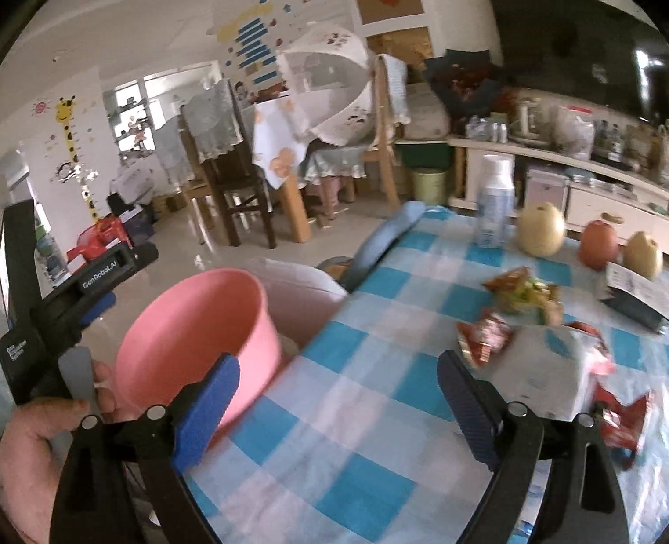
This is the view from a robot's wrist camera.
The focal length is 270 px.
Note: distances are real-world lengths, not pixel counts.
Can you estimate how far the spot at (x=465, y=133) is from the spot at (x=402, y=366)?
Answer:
about 1304 millimeters
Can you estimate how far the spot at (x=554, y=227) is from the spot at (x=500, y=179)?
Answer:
about 102 millimeters
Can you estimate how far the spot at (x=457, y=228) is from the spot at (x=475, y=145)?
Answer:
about 944 millimeters
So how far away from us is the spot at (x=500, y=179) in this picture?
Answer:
about 294 millimeters
